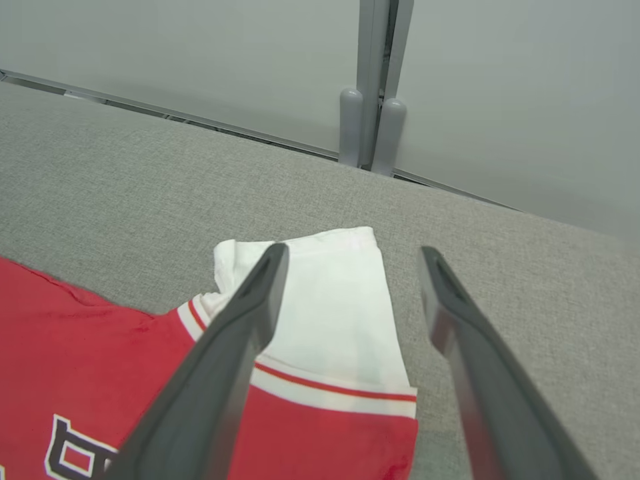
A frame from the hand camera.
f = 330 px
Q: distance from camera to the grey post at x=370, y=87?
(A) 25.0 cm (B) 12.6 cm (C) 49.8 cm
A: C
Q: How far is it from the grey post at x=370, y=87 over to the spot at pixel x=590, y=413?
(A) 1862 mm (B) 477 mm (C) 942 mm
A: B
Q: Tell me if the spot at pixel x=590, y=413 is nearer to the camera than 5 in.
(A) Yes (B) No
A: B
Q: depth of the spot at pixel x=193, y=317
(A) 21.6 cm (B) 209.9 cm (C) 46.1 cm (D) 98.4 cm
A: A
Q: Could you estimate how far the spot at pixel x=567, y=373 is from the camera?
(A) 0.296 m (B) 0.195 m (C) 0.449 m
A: B
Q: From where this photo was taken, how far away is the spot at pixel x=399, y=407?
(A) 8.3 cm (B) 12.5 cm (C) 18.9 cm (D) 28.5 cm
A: C
